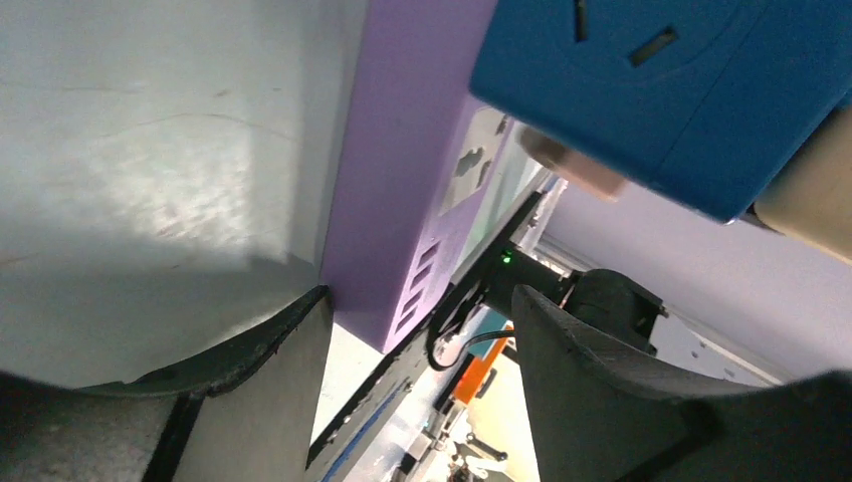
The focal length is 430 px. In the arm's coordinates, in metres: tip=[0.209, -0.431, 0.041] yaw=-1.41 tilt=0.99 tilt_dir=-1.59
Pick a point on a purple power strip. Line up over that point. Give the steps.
Purple power strip: pixel (418, 158)
Spot straight below the gripper: (417, 290)
Error right in the picture: about 0.012 m
Error up in the picture: about 0.053 m
Picture right, in the arm's axes = (cos(yaw), sin(yaw)) = (cos(-1.41), sin(-1.41)) = (0.160, -0.987)
Picture up, in the arm's axes = (-sin(yaw), cos(yaw)) = (0.987, 0.160)
Move = error right * picture right + error up * picture up = 0.012 * (0.160, -0.987) + 0.053 * (0.987, 0.160) = (0.054, -0.003) m
Target = tip + move = (0.209, -0.431) + (0.054, -0.003) = (0.263, -0.434) m
Length of the move = sqrt(0.054^2 + (-0.003)^2) = 0.054 m
Lined up before moving (within 0.02 m)? 0.054 >= 0.02, so no
